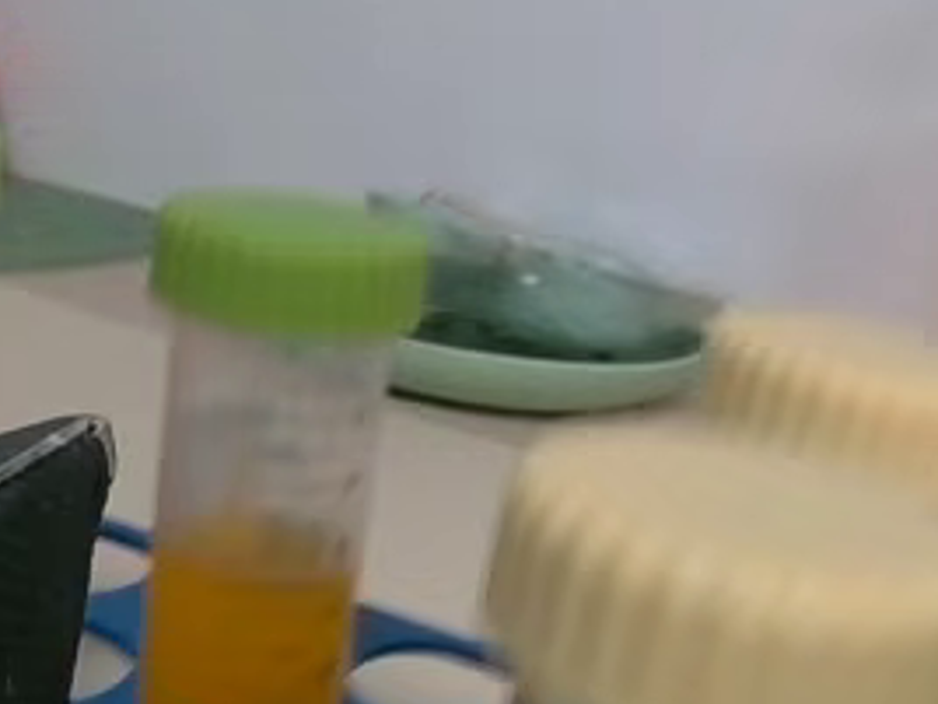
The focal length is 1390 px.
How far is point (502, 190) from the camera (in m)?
0.685
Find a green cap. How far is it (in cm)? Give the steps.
Position in the image: (285, 264)
Edge pixels: (152, 266), (425, 266)
Size in pixels = 425 - 152 = 273 px
True size ≈ 3.3 cm
Distance = focal length × true size / size in pixels = 1390 × 3.3 / 273 = 16.8 cm
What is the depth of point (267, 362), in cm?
16.2
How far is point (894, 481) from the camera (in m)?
0.133
